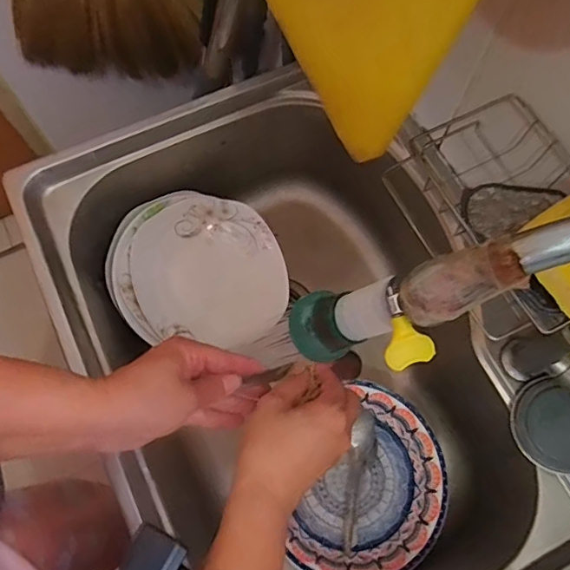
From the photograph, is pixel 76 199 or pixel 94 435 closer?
pixel 94 435

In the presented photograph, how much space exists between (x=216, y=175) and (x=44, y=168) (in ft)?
0.65

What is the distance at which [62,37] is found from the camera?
2.920 ft

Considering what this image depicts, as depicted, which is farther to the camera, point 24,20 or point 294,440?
point 24,20

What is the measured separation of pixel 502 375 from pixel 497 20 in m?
0.31

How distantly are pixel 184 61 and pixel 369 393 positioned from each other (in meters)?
0.69

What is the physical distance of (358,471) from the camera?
1.970 feet

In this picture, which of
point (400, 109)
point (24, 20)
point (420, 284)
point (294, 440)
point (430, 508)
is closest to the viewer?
point (420, 284)

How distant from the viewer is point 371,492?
1.945 feet

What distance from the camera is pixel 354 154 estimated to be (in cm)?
35.5

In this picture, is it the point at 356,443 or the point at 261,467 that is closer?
the point at 261,467

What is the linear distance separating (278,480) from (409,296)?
0.17 meters

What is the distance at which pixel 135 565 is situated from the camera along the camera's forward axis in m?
0.30

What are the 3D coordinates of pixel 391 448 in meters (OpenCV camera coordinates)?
(0.126, 0.192, 0.605)

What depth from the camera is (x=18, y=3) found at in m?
0.83

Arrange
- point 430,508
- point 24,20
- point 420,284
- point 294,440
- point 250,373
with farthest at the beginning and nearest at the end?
1. point 24,20
2. point 430,508
3. point 250,373
4. point 294,440
5. point 420,284

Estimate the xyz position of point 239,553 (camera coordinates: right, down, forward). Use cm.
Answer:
(-2.7, 15.9, 30.8)

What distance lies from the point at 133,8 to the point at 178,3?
0.08m

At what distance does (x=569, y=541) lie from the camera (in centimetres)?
43.8

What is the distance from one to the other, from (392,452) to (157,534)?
35.9 centimetres

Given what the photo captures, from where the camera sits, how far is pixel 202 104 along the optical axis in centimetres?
57.0

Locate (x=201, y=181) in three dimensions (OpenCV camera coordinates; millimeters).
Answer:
(-105, -130, 645)

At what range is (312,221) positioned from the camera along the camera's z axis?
722 millimetres
